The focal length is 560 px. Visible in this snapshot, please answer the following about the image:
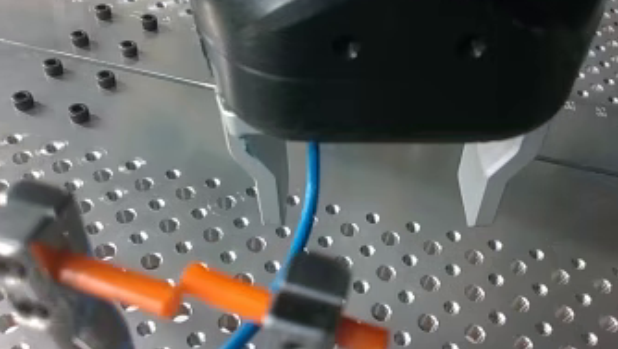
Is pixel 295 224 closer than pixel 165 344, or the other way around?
pixel 165 344

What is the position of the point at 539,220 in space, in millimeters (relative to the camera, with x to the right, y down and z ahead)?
(116, 23, 280)

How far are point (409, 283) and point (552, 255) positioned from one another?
0.246 ft

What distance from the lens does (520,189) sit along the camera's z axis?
295 millimetres

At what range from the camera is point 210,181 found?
0.915ft

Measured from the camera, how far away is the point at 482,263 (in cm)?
25.9

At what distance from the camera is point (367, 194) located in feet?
0.92

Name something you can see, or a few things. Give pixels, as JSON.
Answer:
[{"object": "grey clip", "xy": [306, 300]}, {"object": "orange rod", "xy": [123, 279]}]

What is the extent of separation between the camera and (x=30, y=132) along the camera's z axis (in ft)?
0.94

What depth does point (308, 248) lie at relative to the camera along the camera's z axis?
25.5cm

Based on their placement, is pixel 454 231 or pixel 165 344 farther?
pixel 454 231

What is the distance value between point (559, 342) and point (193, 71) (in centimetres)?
23.9

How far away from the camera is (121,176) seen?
10.78 inches

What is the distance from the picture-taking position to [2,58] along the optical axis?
0.32m

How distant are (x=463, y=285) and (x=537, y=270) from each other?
0.04 meters

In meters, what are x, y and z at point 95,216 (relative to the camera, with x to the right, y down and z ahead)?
(-0.095, 0.019, 0.256)

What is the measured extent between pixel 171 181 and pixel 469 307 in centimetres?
15.0

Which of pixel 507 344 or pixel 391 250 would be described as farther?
pixel 391 250
